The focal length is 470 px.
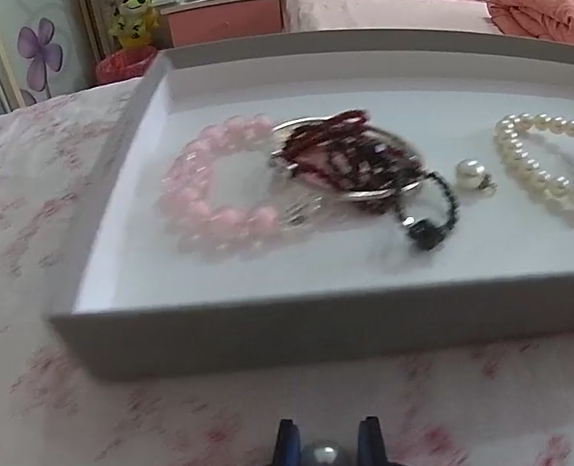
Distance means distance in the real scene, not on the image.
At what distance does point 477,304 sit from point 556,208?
97 mm

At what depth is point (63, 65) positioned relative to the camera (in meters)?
1.65

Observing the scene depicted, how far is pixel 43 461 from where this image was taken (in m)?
0.12

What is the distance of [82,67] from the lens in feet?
6.07

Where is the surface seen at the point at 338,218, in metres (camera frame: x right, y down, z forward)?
(0.020, -0.006, 0.186)

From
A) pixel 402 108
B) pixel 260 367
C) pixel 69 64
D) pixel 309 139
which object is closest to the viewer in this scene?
pixel 260 367

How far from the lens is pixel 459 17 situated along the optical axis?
4.313ft

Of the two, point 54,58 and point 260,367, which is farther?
point 54,58

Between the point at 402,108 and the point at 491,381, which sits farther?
the point at 402,108

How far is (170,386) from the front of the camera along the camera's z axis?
13.8 cm

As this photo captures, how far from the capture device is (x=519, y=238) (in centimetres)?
17.2

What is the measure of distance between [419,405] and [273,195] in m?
0.10

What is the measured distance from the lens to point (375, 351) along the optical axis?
135mm

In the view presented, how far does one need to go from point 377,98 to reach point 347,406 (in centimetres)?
18.9

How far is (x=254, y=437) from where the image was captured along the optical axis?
123mm

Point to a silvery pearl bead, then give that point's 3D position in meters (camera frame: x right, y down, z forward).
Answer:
(325, 462), at (0.009, 0.058, 0.109)

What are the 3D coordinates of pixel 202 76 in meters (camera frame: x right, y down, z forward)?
(-0.052, -0.098, 0.277)
